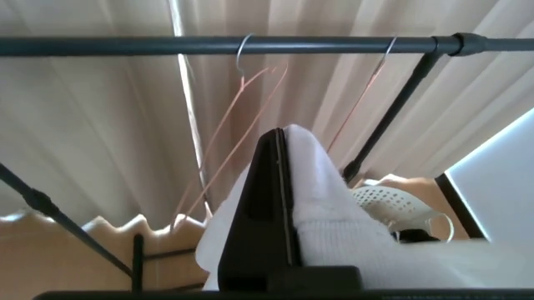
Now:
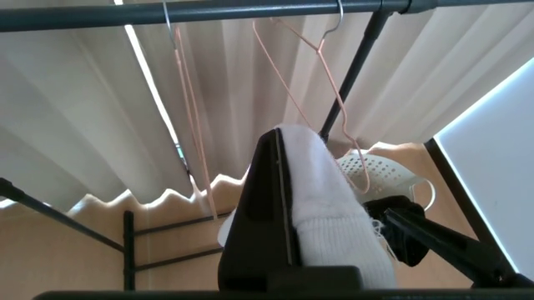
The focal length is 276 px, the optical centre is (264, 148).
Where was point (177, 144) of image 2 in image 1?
[200, 169]
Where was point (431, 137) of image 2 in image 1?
[442, 173]
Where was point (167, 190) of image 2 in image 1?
[180, 215]
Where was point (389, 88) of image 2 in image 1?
[407, 123]
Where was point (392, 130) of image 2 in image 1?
[405, 163]
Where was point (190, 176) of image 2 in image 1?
[206, 202]
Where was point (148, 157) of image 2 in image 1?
[168, 181]
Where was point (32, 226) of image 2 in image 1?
[38, 247]
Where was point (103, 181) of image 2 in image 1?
[118, 203]
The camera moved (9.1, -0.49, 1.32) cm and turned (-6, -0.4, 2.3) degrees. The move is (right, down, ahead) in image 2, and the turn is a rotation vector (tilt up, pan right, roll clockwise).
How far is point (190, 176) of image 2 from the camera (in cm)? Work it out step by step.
Match in image 1: (206, 202)
Lens distortion: small
Corrected for the turn = (206, 202) rotated by (6, 0.4, -2.3) degrees = (210, 175)
Parallax in x = 210 - 190 = 20 px
Pixels from centre = 210 - 264 = -54 px
Depth = (focal length * move right - pixels from centre * move ahead) / parallax = (276 * 9.1 - (-54) * 1.32) / 20 = (2511.6 - (-71.28)) / 20 = 2582.88 / 20 = 129.1 cm
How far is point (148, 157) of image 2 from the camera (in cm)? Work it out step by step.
Match in image 1: (168, 181)
Lens distortion: small
Corrected for the turn = (168, 181) rotated by (6, 0.4, -2.3) degrees = (172, 156)
Parallax in x = 172 - 148 = 24 px
Pixels from centre = 172 - 264 = -92 px
Depth = (focal length * move right - pixels from centre * move ahead) / parallax = (276 * 9.1 - (-92) * 1.32) / 24 = (2511.6 - (-121.44)) / 24 = 2633.04 / 24 = 109.7 cm
